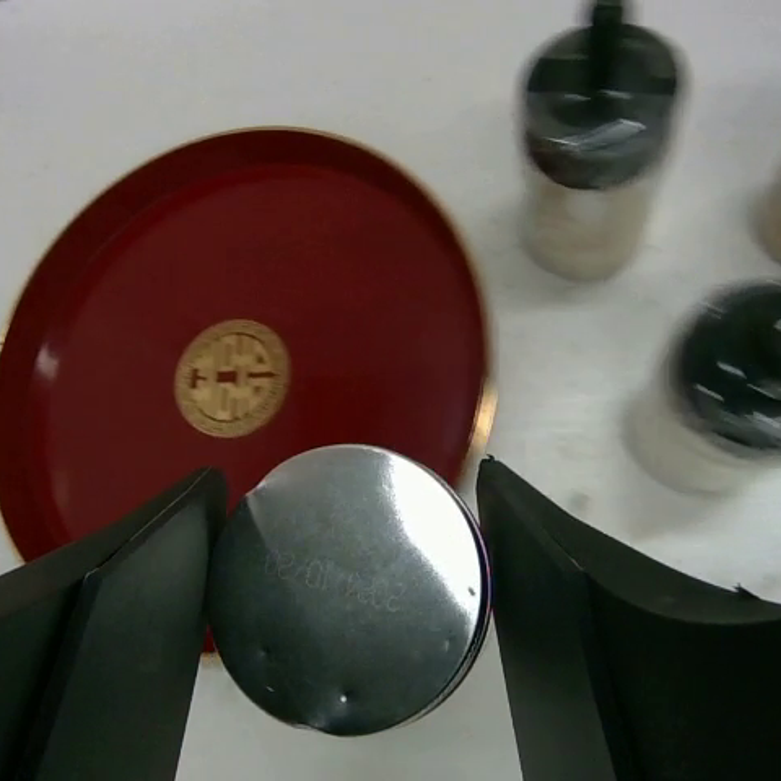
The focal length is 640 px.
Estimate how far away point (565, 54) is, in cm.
24.5
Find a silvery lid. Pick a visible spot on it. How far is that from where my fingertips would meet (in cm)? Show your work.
Where the fingertips would meet: at (350, 479), depth: about 14.9 cm
Silvery lid: at (349, 589), depth: about 12.7 cm
Ahead = object depth - fingertip depth = 12.7 - 14.9 = -2.2 cm
Right of the fingertips: about 0.0 cm
Down from the fingertips: about 1.9 cm
Straight-line distance = sqrt(ahead^2 + right^2 + down^2) = sqrt((-2.2)^2 + 0.0^2 + 1.9^2) = 2.9 cm
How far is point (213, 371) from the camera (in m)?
0.370
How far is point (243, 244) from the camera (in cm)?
39.0
